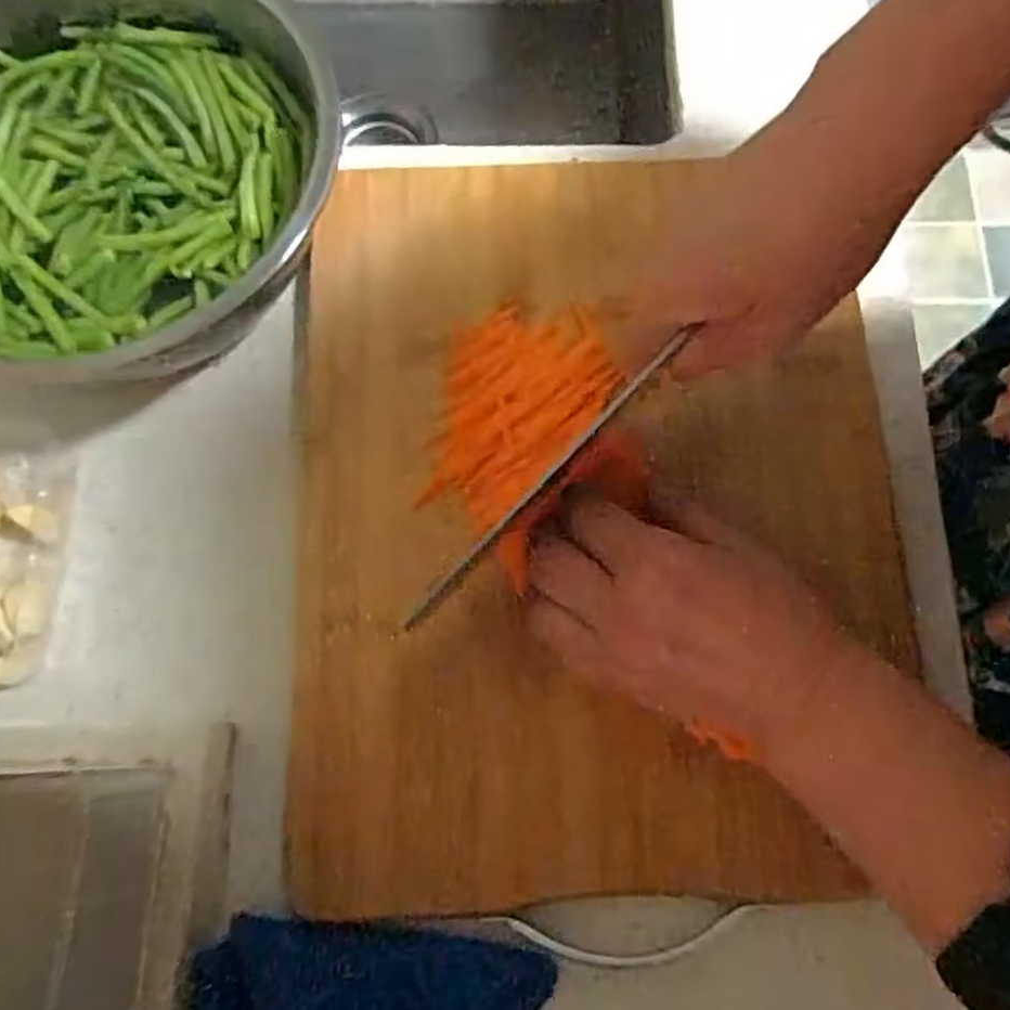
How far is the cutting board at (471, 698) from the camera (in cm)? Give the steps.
Edge pixels: (587, 160), (587, 899)
Actual size: about 37.2 cm
Apparent size = 899 - 160 = 739 px
Focal length: about 810 px
Distance from the camera = focal length * actual size / apparent size = 810 * 37.2 / 739 = 40.8 cm
